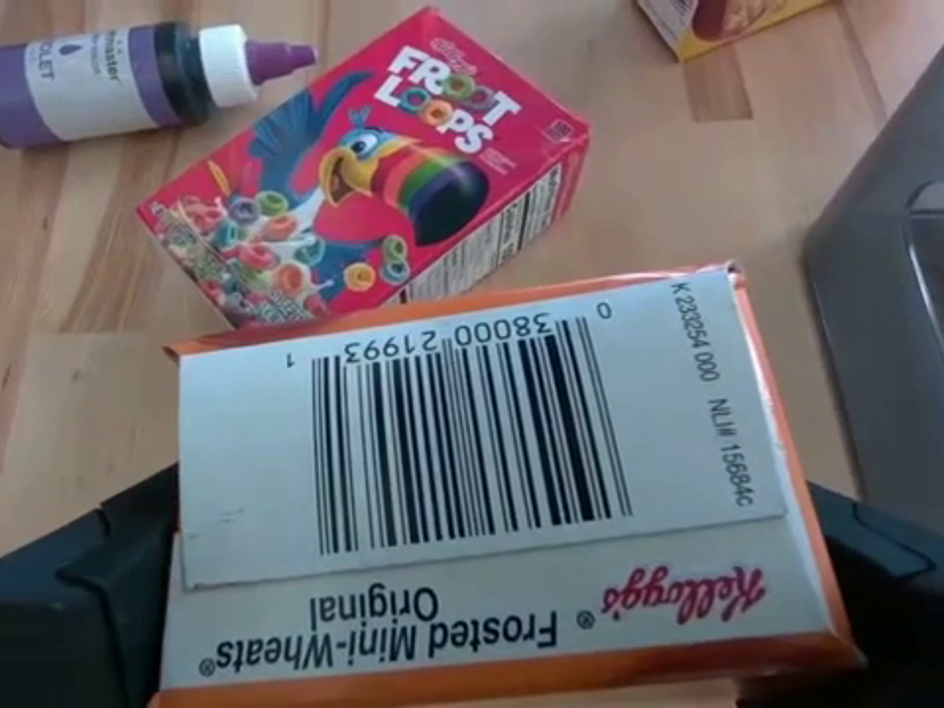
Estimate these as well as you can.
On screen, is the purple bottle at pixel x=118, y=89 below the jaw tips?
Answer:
no
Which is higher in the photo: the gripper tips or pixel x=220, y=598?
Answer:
the gripper tips
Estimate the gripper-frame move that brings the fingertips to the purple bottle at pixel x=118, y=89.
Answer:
left 111 millimeters, up 63 millimeters, forward 142 millimeters
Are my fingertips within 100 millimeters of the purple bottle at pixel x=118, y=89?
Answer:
no
